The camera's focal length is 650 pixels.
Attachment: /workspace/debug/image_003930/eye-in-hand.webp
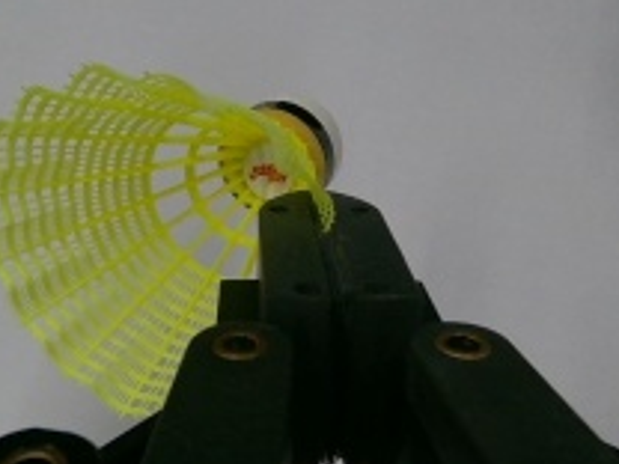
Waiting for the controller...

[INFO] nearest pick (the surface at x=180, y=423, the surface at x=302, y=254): The surface at x=180, y=423
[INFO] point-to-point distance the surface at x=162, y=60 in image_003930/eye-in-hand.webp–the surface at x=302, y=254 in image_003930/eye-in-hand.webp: 25.8 cm
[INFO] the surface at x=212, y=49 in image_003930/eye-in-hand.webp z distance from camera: 32.8 cm
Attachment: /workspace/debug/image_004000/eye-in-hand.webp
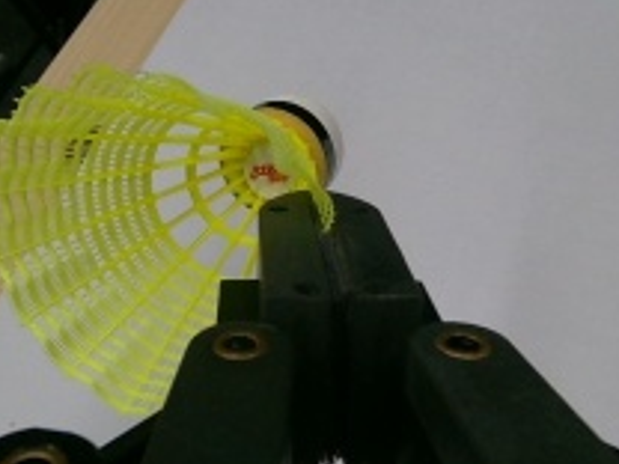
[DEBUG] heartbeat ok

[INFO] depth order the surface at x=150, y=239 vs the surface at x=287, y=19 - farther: The surface at x=287, y=19
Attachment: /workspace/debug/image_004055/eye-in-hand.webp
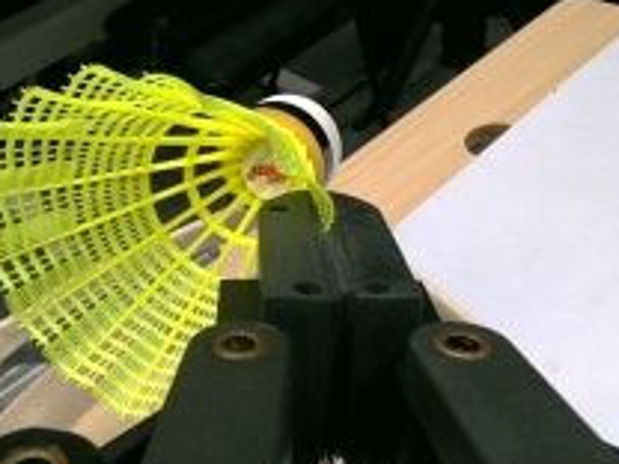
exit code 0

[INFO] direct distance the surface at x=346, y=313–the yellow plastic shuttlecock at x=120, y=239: 8.8 cm
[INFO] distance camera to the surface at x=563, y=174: 47.8 cm
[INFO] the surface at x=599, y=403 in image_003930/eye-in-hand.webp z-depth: 23.5 cm
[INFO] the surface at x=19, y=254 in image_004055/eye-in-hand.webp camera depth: 14.3 cm
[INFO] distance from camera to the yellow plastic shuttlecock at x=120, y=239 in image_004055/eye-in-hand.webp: 15.8 cm
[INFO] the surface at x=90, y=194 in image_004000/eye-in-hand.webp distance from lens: 15.2 cm
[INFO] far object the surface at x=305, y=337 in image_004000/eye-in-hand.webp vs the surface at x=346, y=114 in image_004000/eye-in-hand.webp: The surface at x=346, y=114 in image_004000/eye-in-hand.webp
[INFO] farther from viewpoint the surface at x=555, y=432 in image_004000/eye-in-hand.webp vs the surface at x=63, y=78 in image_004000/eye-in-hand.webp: The surface at x=63, y=78 in image_004000/eye-in-hand.webp
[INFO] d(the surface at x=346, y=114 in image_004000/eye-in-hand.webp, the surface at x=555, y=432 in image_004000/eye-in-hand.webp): 34.0 cm
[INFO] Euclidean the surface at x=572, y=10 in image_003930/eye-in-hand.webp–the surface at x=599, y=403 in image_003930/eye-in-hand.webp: 19.1 cm
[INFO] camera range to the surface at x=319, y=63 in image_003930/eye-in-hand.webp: 31.8 cm
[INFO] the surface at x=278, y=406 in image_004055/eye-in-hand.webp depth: 6.6 cm
